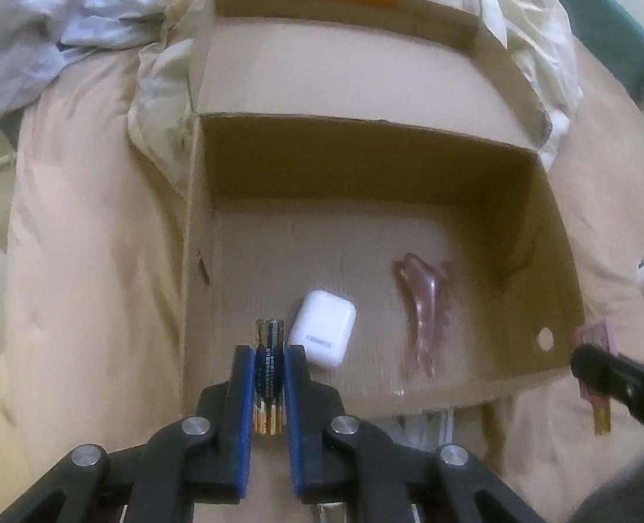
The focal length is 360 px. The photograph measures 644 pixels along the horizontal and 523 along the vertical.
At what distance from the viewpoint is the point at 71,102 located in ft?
1.062

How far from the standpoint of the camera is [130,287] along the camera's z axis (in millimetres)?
260

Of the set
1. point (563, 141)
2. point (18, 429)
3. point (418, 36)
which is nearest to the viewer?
point (18, 429)

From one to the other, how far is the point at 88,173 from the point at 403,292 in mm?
320

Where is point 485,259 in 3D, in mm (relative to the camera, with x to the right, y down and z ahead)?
(167, -2, 339)

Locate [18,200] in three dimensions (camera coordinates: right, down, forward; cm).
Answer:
(-30.8, -6.4, 26.8)

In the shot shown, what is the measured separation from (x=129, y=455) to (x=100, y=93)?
426 millimetres

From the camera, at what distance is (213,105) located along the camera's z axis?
0.215m

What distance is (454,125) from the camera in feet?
0.832

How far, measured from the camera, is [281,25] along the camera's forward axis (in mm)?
291

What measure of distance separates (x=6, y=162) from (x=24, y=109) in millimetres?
503

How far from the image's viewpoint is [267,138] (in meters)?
0.237

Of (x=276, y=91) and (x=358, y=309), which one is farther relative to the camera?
(x=358, y=309)

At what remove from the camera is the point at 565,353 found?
0.238 metres

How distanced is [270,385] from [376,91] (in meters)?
0.231

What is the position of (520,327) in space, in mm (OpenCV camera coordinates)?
(189, 61, 299)

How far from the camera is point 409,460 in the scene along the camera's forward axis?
0.073 metres

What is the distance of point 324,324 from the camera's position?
26.4 cm

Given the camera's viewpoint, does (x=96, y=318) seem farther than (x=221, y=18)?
No

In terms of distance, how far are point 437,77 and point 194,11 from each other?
10.05 inches

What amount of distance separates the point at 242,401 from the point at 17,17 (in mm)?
436

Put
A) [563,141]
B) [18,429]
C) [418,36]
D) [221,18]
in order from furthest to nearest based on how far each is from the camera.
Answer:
[563,141], [418,36], [221,18], [18,429]

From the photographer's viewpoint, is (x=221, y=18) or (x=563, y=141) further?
(x=563, y=141)
